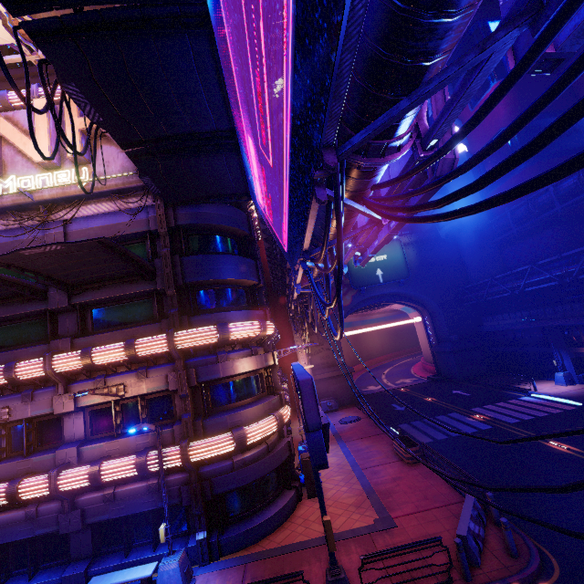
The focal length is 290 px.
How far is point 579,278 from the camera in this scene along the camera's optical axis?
23078 millimetres

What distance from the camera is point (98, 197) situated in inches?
560

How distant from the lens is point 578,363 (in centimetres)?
2478

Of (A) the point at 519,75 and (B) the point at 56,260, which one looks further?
(B) the point at 56,260

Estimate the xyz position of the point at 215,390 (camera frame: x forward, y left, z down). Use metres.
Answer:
(14.04, 3.66, 4.72)

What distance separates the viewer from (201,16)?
6.69 m

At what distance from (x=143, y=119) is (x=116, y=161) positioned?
6027 millimetres

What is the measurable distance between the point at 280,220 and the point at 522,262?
33.6 meters

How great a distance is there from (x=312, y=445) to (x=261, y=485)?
11.0 meters

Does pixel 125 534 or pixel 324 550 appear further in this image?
pixel 125 534

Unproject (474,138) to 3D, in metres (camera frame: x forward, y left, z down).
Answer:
(36.03, -22.58, -18.97)

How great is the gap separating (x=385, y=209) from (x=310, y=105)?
8.01 ft

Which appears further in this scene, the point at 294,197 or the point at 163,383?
the point at 163,383

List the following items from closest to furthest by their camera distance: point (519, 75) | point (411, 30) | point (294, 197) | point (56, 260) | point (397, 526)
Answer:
point (519, 75), point (411, 30), point (294, 197), point (56, 260), point (397, 526)

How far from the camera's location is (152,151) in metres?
10.7

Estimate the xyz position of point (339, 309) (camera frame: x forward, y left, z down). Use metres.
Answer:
(10.20, -1.67, 0.62)

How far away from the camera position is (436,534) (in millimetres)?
10898

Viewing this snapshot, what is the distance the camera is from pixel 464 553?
29.2ft

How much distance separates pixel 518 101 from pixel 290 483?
137 feet

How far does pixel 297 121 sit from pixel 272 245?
16.4 m

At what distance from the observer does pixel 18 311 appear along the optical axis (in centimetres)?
1361

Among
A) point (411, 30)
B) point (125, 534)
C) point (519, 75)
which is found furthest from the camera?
point (125, 534)

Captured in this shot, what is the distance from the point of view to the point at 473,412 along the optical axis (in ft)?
76.8
